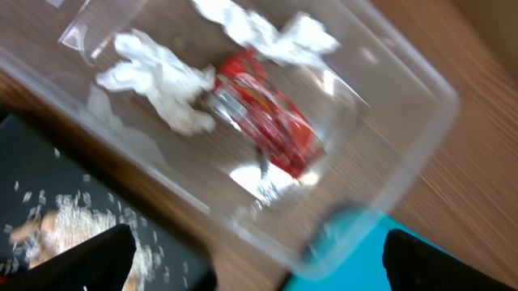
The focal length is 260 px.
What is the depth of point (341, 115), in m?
0.293
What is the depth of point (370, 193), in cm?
30.8
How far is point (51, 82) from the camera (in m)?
0.250
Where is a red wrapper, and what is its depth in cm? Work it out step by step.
Pixel: (248, 102)
Edge pixels: (222, 66), (304, 171)
Apparent span = √((304 − 222)² + (171 − 66)²) = 133 px
Physical span ≈ 12.8 cm
Distance from the camera = focal length × physical span / apparent span = 260 × 12.8 / 133 = 25.0 cm
